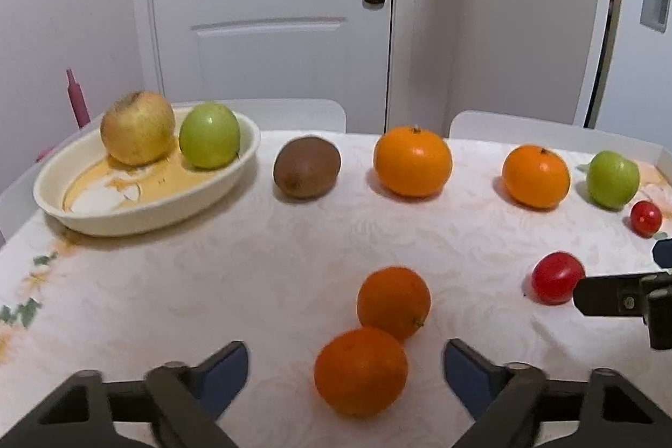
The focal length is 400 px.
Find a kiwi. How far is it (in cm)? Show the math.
Pixel: (306, 167)
Opposite edges: (273, 168), (340, 168)
Apparent size = 340 - 273 = 67 px
Real size: about 5.1 cm
Depth = focal length * real size / apparent size = 400 * 5.1 / 67 = 30.4 cm
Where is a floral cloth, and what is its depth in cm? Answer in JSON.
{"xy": [191, 293], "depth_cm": 22.5}
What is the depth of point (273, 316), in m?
0.214
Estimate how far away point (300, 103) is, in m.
0.376
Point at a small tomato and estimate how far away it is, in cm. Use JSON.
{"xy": [644, 218], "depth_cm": 27.6}
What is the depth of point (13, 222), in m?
0.253
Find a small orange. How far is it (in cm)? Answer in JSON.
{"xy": [361, 372], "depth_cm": 13.9}
